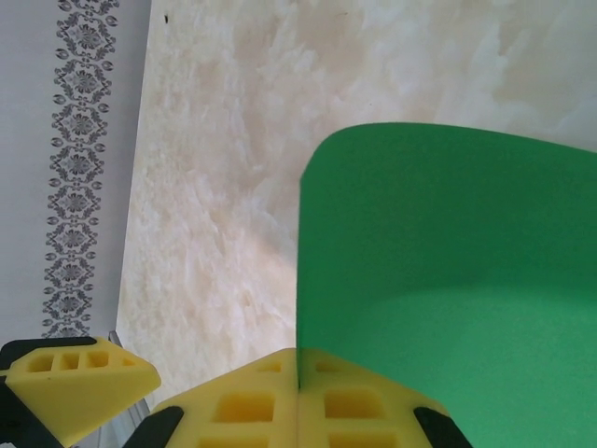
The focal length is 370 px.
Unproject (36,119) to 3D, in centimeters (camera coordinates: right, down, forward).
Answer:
(-35.6, -14.7, 49.2)

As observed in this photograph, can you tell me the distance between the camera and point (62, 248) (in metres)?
0.564

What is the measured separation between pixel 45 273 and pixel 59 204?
0.114 meters

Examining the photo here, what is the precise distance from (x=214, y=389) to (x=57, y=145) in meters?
0.572

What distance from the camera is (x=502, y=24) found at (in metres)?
0.148

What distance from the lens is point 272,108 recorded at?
10.69 inches

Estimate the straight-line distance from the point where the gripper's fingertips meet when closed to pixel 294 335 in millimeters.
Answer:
162

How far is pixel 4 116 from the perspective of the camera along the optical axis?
472 mm

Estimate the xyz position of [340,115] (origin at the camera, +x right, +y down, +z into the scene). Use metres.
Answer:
(0.025, -0.067, 0.217)

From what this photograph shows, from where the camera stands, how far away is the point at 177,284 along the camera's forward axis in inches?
16.10

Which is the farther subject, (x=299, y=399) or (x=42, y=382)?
(x=42, y=382)

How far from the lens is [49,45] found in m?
0.474

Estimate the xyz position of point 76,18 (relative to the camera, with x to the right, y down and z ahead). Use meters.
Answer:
(-0.294, -0.277, 0.479)

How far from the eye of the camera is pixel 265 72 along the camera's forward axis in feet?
0.917

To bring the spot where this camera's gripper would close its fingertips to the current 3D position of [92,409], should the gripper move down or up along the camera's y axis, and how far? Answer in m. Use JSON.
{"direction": "down", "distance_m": 0.048}

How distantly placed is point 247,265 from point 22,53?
0.432m

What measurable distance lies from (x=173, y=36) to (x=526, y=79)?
40.6cm

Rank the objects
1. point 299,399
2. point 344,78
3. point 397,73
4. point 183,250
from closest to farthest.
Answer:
point 299,399, point 397,73, point 344,78, point 183,250

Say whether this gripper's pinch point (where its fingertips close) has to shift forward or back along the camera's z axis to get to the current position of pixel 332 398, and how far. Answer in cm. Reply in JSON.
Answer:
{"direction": "back", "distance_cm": 2.3}

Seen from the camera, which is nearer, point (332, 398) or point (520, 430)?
point (332, 398)

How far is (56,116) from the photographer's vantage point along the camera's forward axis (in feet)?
1.652

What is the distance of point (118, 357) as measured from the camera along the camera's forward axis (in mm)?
174

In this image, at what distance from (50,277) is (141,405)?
9.75 inches

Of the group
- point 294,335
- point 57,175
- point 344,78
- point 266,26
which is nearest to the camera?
point 344,78

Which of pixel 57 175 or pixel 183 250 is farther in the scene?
pixel 57 175

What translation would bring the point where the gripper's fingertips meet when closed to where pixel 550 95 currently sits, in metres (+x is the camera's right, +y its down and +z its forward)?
(0.093, -0.085, 0.042)

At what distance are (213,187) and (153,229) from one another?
173 mm
